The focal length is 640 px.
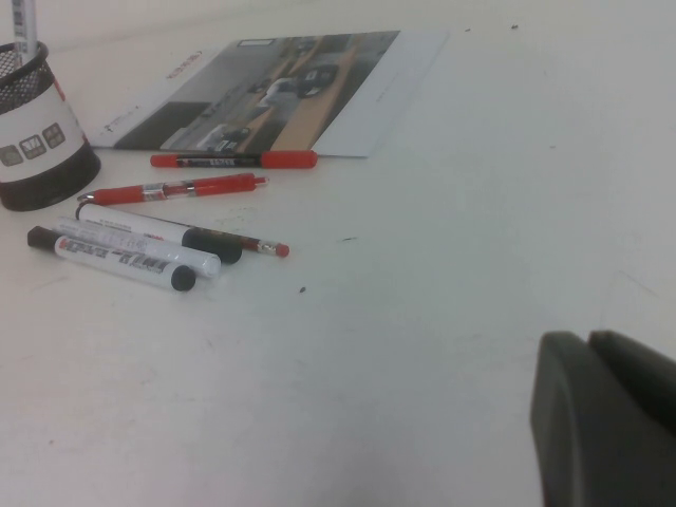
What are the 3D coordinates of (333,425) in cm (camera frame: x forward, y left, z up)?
(28.0, -0.2, -7.2)

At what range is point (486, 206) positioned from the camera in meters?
0.375

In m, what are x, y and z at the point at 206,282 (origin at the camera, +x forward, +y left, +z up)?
(0.371, 0.072, -0.013)

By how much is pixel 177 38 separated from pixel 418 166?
417 mm

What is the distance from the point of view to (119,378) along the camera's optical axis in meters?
0.330

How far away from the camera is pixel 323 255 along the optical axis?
0.372 meters

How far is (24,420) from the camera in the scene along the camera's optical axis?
0.326m

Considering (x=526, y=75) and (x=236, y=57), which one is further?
(x=236, y=57)

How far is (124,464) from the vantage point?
289mm

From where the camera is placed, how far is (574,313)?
0.297 m

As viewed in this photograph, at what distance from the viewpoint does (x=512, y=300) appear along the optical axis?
0.310 metres

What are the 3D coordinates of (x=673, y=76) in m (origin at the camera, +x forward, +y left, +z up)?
(0.437, -0.234, 0.126)

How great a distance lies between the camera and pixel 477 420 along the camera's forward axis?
26.3cm

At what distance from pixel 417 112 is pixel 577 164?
13.4 cm

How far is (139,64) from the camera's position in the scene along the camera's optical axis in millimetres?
671

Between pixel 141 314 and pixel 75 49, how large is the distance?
528 millimetres

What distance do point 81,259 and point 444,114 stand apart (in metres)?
0.270

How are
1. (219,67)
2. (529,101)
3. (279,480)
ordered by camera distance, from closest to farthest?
1. (279,480)
2. (529,101)
3. (219,67)

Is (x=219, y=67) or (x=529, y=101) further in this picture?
(x=219, y=67)

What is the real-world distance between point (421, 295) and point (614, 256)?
0.096m

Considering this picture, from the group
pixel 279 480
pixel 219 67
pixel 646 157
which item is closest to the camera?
pixel 279 480

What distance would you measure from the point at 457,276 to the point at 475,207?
0.202 feet

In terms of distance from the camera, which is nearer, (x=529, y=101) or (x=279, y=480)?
(x=279, y=480)
